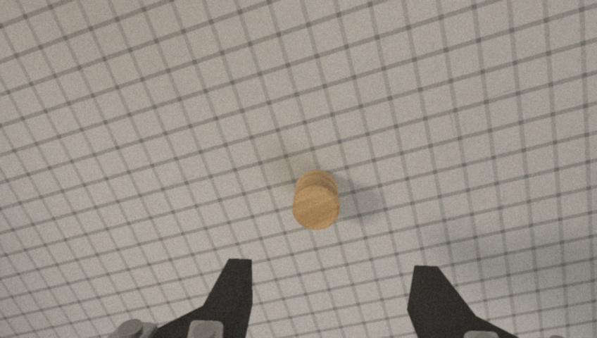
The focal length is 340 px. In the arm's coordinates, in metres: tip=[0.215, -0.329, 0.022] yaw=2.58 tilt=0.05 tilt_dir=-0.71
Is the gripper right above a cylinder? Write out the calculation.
Cylinder: pixel (316, 200)
Where the gripper would land: (327, 201)
Error right in the picture ~ -0.005 m
Error up in the picture ~ 0.000 m
Picture right, in the arm's axes = (cos(yaw), sin(yaw)) = (cos(2.58), sin(2.58)) = (-0.846, 0.533)
Picture up, in the arm's axes = (-sin(yaw), cos(yaw)) = (-0.533, -0.846)
Move = error right * picture right + error up * picture up = -0.005 * (-0.846, 0.533) + 0.000 * (-0.533, -0.846) = (0.004, -0.003) m
Goal = tip + move = (0.215, -0.329) + (0.004, -0.003) = (0.219, -0.332) m
Distance to move = sqrt(0.004**2 + (-0.003)**2) = 0.005 m
Lined up (within 0.02 m)? 0.005 < 0.02, so yes
